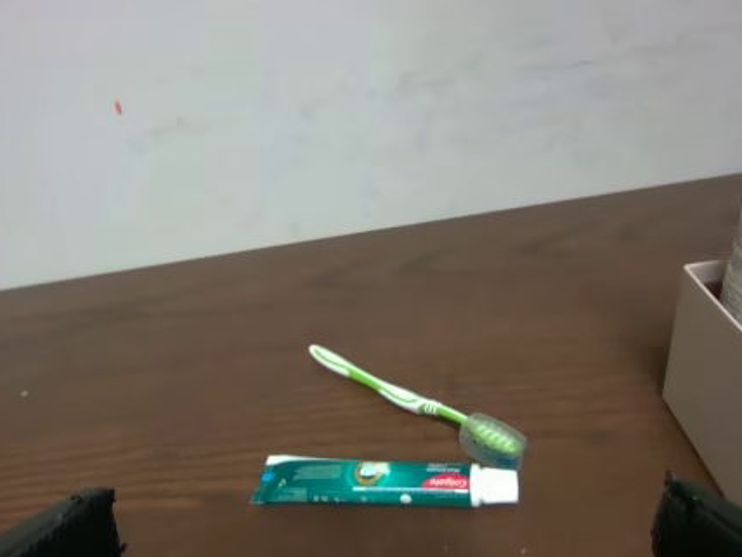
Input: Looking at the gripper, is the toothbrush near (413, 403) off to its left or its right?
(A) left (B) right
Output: (B)
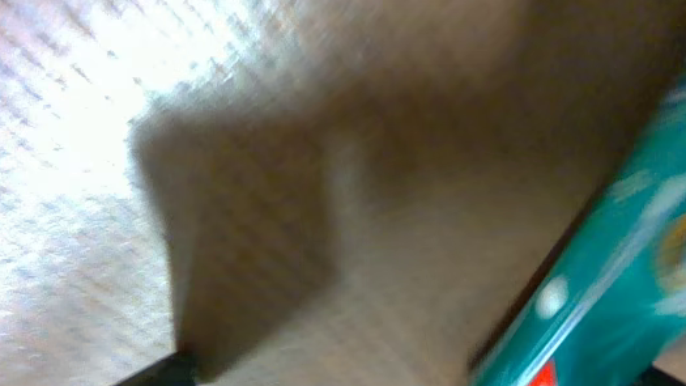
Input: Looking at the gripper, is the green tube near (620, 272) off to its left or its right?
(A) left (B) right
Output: (B)
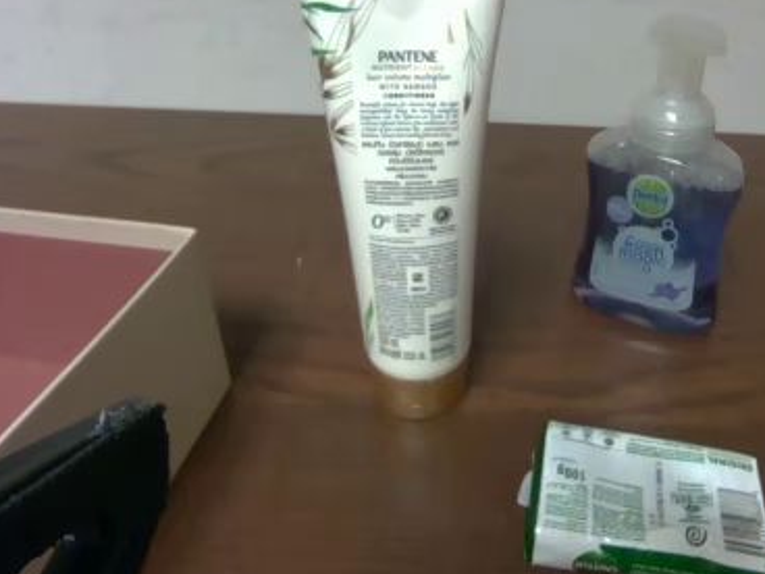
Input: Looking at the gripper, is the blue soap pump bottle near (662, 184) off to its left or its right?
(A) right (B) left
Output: (A)
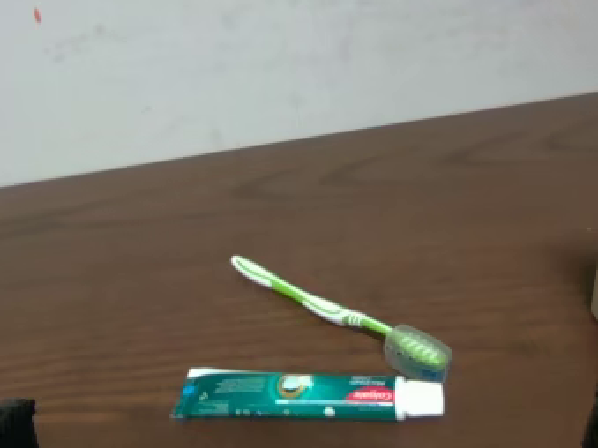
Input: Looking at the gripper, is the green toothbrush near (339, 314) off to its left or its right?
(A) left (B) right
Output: (B)
